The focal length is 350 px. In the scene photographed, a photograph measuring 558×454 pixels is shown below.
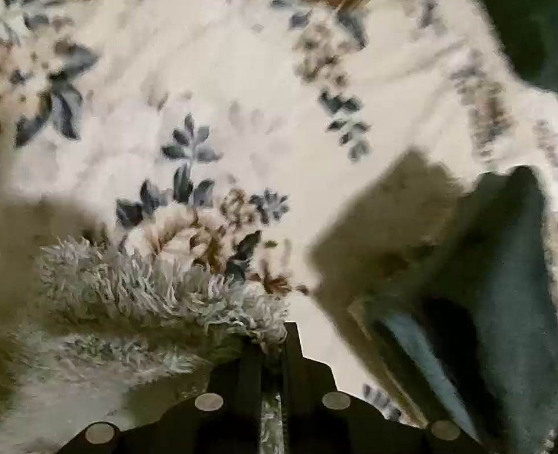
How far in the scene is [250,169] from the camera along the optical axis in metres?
0.311

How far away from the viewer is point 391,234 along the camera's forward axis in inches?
14.64

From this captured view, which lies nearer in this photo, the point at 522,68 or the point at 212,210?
the point at 212,210

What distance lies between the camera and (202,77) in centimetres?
30.2

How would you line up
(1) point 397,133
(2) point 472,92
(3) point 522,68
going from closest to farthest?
(1) point 397,133 < (2) point 472,92 < (3) point 522,68

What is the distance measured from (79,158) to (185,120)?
0.320ft

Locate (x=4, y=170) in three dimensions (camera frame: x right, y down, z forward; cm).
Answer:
(-22.2, -4.9, 22.1)

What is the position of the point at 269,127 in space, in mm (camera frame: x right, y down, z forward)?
(-9, -95, 325)

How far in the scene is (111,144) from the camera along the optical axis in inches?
10.34

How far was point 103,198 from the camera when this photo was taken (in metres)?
0.256

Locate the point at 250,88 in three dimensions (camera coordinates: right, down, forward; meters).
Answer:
(-0.027, -0.135, 0.322)

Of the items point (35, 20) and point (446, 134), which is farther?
point (446, 134)

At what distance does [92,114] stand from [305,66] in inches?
8.82

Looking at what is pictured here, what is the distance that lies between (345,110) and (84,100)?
10.43 inches

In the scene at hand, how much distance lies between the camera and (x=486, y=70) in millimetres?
537

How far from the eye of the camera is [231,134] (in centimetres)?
30.8

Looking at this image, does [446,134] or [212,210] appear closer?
[212,210]

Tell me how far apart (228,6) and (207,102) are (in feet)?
0.419

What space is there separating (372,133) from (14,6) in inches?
16.43

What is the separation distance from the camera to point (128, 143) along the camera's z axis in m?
0.269

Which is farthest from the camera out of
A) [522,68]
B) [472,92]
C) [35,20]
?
[522,68]

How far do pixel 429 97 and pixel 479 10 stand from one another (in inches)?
16.63

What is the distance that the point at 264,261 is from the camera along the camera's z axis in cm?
30.4
